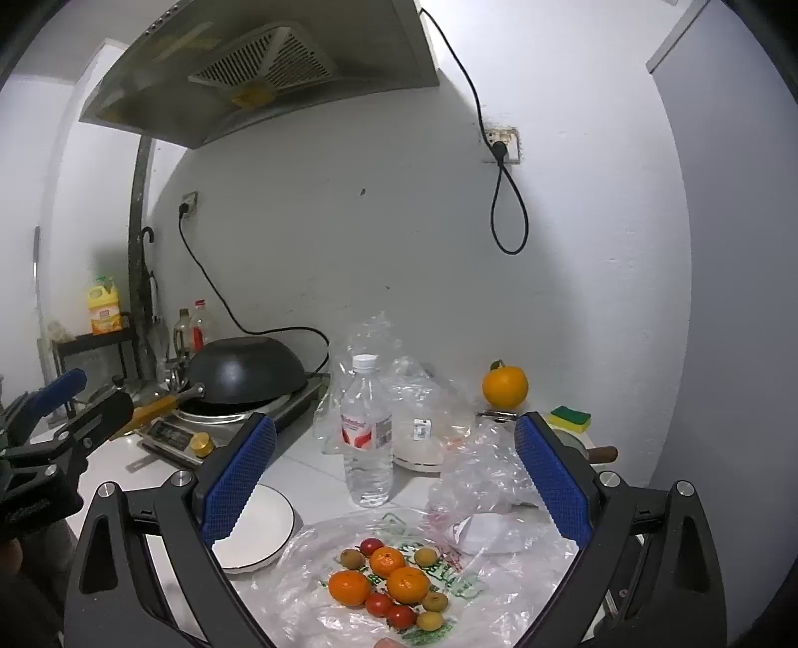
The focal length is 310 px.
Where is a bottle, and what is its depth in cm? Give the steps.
Pixel: (364, 404)
Edges: (341, 432), (391, 429)
Apparent size = sqrt((391 - 341)^2 + (432 - 429)^2) = 50 px
Physical size ≈ 6.6 cm
Depth = focal length * physical size / apparent size = 310 * 6.6 / 50 = 40.9 cm
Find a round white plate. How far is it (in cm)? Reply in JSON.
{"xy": [264, 527], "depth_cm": 32.5}
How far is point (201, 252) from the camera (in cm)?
86.1
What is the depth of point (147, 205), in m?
0.92
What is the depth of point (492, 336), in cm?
66.8
